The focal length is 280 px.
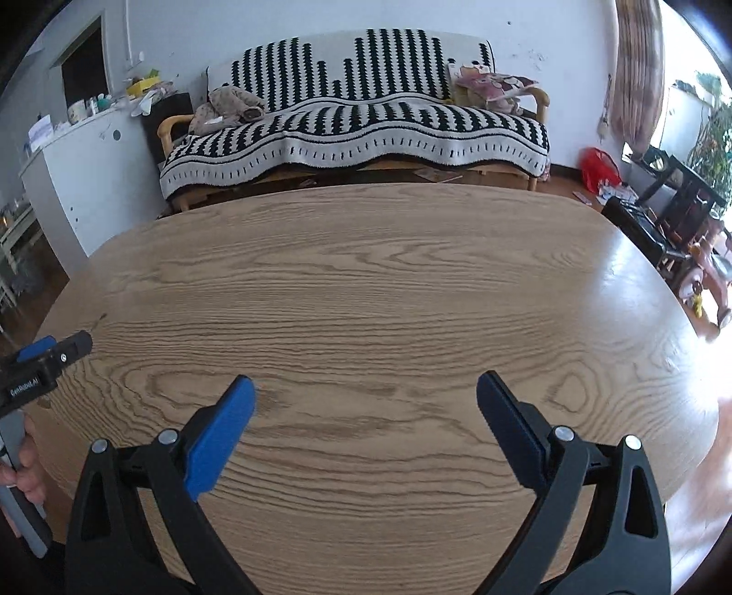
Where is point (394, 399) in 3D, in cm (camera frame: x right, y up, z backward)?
(2.0, -7.4, -20.0)

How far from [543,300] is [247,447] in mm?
307

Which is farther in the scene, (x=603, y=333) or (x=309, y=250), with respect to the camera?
(x=309, y=250)

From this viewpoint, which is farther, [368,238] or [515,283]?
[368,238]

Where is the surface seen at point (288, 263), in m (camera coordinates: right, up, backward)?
(-0.093, 0.044, -0.319)

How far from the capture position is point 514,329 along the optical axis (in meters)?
0.236

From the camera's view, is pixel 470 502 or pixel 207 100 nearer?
pixel 470 502

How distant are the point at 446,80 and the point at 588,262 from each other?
1.370 meters

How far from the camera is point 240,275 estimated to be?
310mm

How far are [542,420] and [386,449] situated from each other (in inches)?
5.04

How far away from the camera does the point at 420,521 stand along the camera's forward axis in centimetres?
13.6

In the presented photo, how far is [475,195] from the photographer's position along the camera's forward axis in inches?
16.50

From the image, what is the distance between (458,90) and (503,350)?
1.448m

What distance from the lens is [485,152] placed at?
897 mm

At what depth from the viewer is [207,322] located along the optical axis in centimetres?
26.2

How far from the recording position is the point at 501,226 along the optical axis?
0.353 m

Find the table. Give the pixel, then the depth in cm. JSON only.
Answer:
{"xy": [366, 284], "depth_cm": 28.6}

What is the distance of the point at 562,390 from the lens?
0.614 ft
